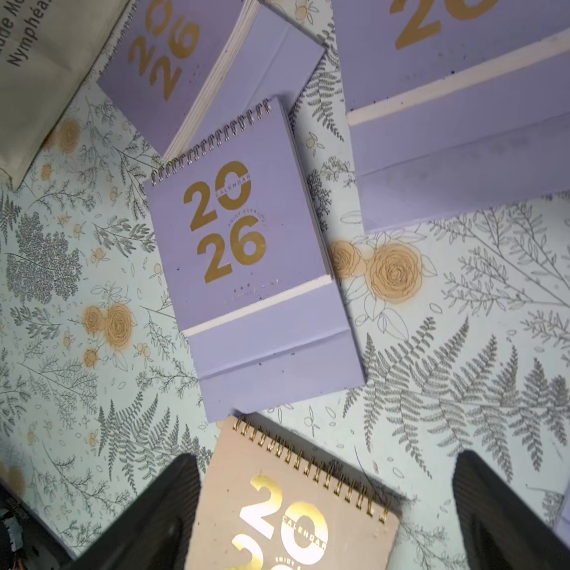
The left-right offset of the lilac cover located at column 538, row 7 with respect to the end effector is 4.9 inches right.
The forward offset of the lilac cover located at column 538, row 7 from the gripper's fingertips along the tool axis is 7.0 inches.
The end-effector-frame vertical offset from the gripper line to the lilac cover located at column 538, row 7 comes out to 5.2 inches up.
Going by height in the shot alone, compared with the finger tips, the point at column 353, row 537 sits lower.
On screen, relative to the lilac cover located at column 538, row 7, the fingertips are lower.
